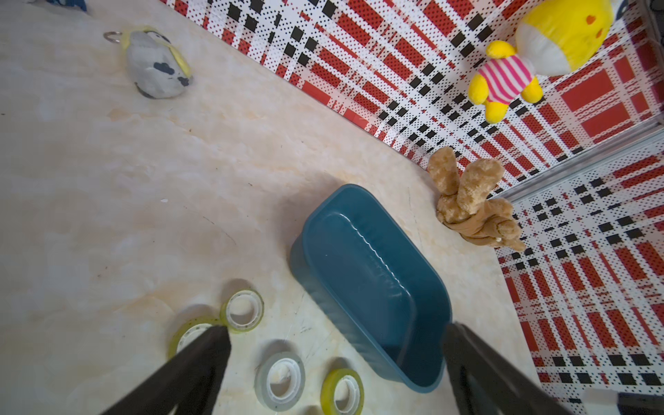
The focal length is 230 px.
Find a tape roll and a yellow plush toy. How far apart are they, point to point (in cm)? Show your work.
Tape roll: pixel (280, 376), depth ≈ 24.7 cm
Yellow plush toy: pixel (561, 33), depth ≈ 33.9 cm
Offset across the image ≈ 56.1 cm
Depth offset = 33.9 − 24.7 = 9.2 cm
Total distance = √(offset across the image² + depth offset²) = √(56.1² + 9.2²) = 56.8 cm
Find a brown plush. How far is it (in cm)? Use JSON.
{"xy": [480, 218], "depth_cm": 53.4}
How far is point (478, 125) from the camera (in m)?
0.605
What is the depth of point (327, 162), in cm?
44.2
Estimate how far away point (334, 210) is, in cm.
38.3
